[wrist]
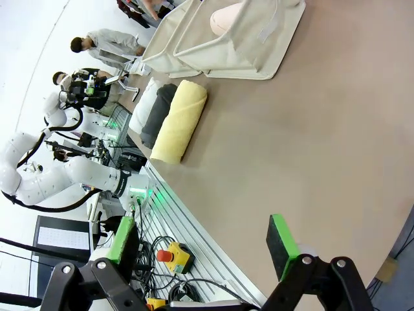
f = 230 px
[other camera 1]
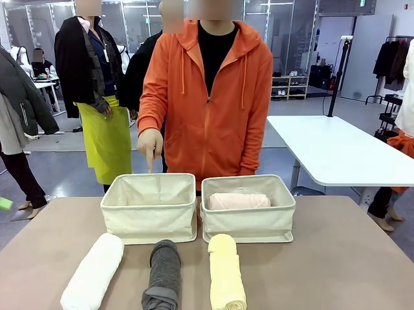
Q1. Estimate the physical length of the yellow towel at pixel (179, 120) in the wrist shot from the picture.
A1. Approx. 20.9 centimetres

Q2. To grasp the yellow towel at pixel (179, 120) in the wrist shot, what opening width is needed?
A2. Approx. 8.0 centimetres

